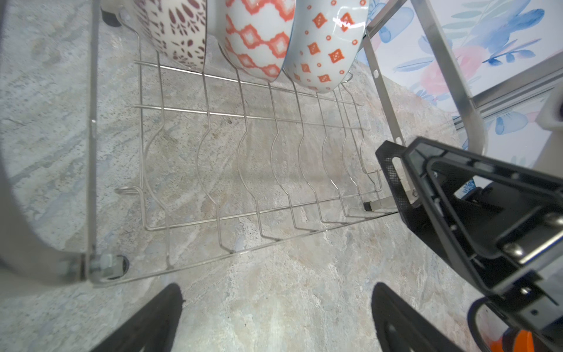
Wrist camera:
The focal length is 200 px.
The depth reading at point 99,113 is 17.6 cm.
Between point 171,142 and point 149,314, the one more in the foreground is point 149,314.
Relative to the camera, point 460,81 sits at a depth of 19.8 cm.
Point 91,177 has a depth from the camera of 16.1 cm.
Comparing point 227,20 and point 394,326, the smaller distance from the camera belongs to point 394,326.
